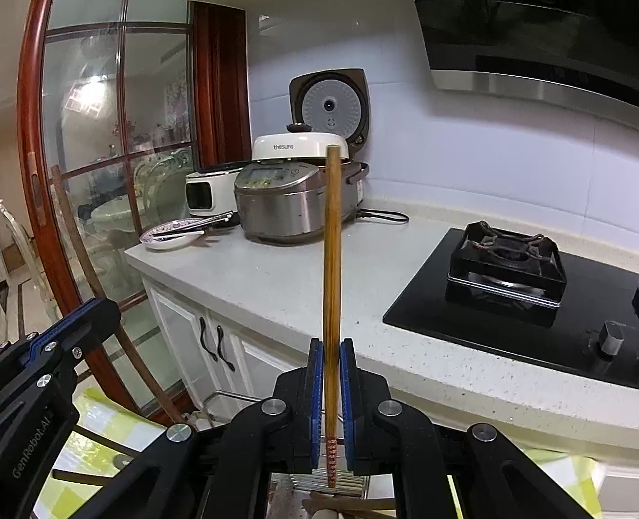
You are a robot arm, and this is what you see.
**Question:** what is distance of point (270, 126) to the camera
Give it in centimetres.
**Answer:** 103.6 centimeters.

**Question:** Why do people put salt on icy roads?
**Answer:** To help melt the ice

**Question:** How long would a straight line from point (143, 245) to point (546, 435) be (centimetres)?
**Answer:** 101.0 centimeters.

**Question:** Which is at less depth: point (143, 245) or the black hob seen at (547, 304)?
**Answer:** The black hob seen at (547, 304).

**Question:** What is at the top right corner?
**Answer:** It is a black range hood with a metallic strip along its lower edge.

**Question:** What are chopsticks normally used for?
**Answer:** Picking up food

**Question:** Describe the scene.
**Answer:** A black gripper with blue pads holds wooden chopsticks upright in a kitchen. Behind it is a curved, pale speckled worktop with kitchen appliances and a black hob set into it. A wooden-framed glass door stands on the left, and the wall on the right is tiled white.

